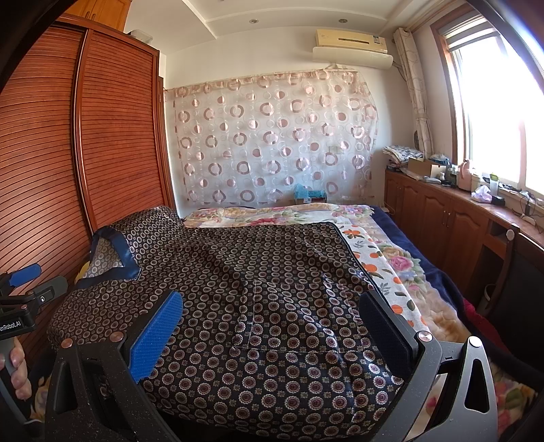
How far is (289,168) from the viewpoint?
6.915 feet

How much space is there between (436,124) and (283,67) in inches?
63.28

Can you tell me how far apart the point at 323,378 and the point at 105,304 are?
0.392 meters

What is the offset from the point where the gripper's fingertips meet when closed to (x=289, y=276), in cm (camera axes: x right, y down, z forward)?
(3.0, 4.6, 25.4)

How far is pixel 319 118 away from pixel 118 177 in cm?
182.1

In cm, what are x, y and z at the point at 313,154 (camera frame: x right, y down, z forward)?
(42.0, -77.6, 202.0)

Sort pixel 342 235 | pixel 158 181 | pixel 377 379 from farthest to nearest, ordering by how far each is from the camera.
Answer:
pixel 158 181 > pixel 342 235 > pixel 377 379

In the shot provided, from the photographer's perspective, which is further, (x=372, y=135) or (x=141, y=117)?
(x=372, y=135)

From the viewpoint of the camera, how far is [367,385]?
0.162 meters

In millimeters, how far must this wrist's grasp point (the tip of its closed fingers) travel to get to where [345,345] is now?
165

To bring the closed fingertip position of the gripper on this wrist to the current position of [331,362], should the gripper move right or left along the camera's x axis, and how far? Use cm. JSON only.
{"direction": "right", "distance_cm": 6.7}

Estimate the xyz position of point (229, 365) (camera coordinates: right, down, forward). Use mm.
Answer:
(-50, 158, 210)

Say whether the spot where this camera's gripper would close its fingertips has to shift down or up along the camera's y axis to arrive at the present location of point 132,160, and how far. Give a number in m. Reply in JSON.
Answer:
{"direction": "up", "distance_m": 0.453}

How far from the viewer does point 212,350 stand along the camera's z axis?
23.4 centimetres

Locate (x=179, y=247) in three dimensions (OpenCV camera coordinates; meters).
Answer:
(-0.236, 0.042, 0.507)

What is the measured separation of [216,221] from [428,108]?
7.143ft

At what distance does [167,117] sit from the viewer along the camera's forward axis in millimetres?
1941

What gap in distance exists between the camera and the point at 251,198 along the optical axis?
7.384 feet

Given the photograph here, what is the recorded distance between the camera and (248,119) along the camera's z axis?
1932 mm

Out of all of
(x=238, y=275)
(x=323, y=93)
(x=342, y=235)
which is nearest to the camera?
(x=238, y=275)

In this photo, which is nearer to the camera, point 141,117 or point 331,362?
point 331,362

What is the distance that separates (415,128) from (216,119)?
7.054 feet

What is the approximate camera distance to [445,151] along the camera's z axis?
52.10 inches

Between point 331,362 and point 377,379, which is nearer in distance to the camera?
point 377,379

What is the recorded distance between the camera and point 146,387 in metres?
0.166

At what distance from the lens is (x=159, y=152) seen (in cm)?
126.9

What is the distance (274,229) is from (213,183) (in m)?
1.842
